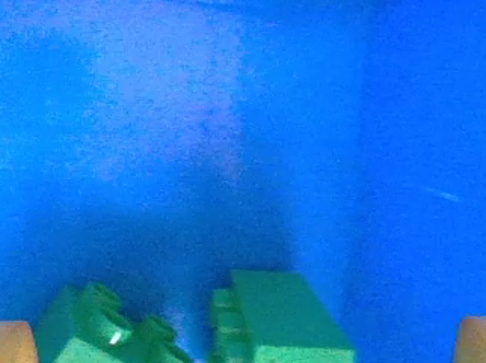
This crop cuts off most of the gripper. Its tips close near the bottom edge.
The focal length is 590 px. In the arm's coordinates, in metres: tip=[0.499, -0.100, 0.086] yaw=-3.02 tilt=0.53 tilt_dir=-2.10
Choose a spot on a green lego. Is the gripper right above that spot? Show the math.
Green lego: at (281, 362)
Spot straight below the gripper: (163, 261)
Gap right in the picture ≈ 0.015 m
Gap up in the picture ≈ -0.012 m
Picture right, in the arm's axes = (cos(yaw), sin(yaw)) = (cos(-3.02), sin(-3.02)) = (-0.993, -0.121)
Picture up, in the arm's axes = (-sin(yaw), cos(yaw)) = (0.121, -0.993)
Move = gap right × picture right + gap up × picture up = 0.015 × (-0.993, -0.121) + (-0.012) × (0.121, -0.993) = (-0.016, 0.010) m
Target = tip + move = (0.499, -0.100) + (-0.016, 0.010) = (0.483, -0.090) m
Length of the move = √((-0.016)² + 0.010²) = 0.019 m
Lined up (within 0.02 m)? 0.019 < 0.02, so yes
